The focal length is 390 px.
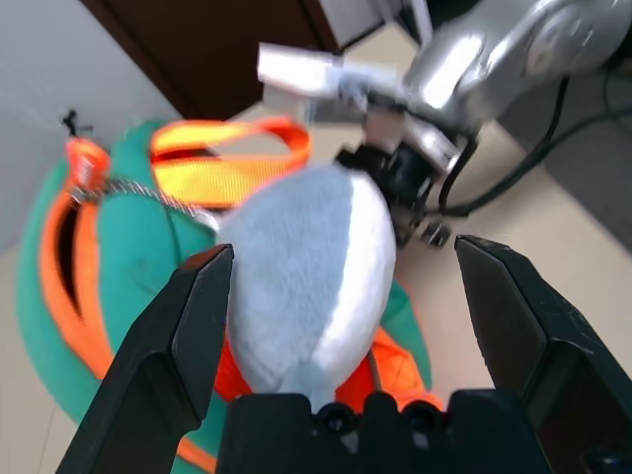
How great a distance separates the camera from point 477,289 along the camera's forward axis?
0.108 meters

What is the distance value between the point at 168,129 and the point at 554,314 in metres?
0.172

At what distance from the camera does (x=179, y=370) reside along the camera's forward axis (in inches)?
3.11

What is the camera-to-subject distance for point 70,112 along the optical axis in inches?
72.32

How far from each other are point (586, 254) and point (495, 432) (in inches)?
11.55

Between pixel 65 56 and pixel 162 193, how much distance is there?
197.7 centimetres

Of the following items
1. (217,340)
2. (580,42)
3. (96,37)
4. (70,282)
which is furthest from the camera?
(96,37)

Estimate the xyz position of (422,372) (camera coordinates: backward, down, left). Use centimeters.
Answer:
(-23.8, 8.2, -6.4)

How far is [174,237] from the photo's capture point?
0.483ft

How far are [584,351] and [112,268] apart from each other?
0.452 feet

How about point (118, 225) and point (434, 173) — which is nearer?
point (118, 225)

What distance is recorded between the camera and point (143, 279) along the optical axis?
0.443 feet

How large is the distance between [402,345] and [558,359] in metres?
0.176

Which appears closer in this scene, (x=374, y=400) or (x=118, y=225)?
(x=374, y=400)

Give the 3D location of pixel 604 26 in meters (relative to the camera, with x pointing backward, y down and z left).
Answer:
(-0.206, -0.113, -0.152)

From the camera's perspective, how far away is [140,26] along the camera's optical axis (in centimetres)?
165.9

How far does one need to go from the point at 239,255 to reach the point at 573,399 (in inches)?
3.80

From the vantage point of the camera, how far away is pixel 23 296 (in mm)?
147

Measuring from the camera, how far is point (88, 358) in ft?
0.456

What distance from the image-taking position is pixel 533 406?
0.081 m

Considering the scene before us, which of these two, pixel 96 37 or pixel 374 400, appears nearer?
pixel 374 400

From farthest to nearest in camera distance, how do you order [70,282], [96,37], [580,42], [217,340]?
[96,37] → [580,42] → [70,282] → [217,340]

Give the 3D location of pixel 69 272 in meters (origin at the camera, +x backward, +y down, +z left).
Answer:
(-0.144, 0.012, 0.092)
